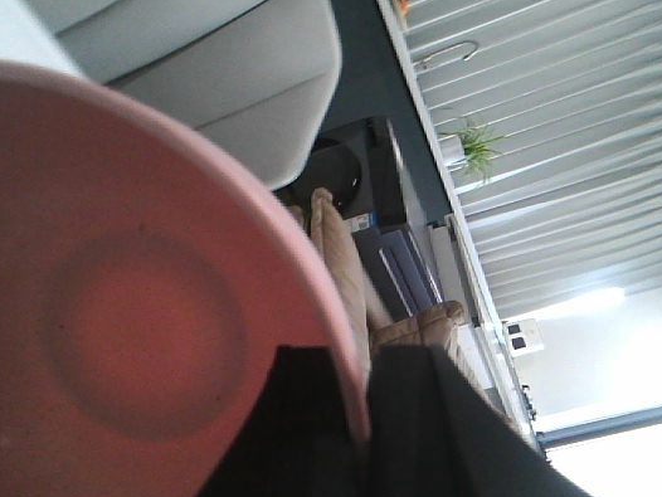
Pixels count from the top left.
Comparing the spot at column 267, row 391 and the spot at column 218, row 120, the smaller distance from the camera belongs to the spot at column 267, row 391.
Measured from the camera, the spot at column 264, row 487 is 8.2 centimetres away.
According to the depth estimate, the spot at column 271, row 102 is 102.5 centimetres from the camera.
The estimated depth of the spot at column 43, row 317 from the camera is 16.5 centimetres.
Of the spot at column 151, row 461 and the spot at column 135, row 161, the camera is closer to the spot at column 135, row 161.
